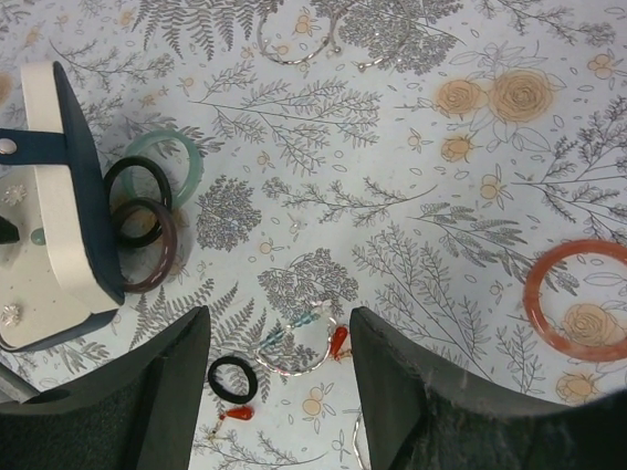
Pulling the snowflake stud seen at (14, 195) to centre it in the picture: is the leading edge its left or right side?
Right
Approaching the red drop seen at (341, 333) to sweep it apart from the snowflake stud seen at (14, 195): come at it from the right or left, in camera terms?
Left
